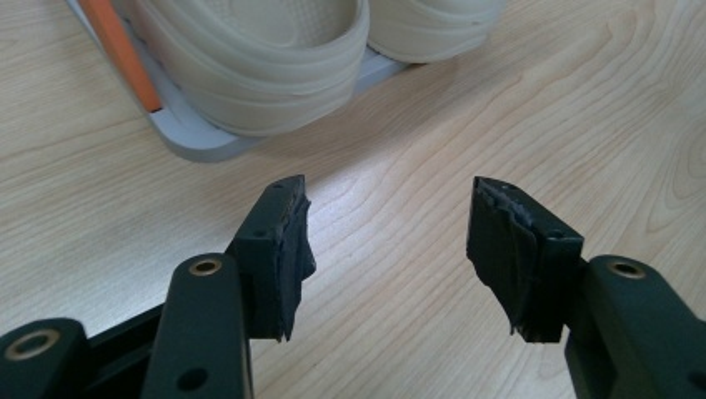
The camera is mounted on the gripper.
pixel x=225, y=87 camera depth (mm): 142
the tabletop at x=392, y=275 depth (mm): 172
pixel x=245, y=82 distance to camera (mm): 138
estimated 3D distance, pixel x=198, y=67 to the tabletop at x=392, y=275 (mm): 122
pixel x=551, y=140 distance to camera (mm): 238
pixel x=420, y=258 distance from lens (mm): 179
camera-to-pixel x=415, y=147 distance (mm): 207
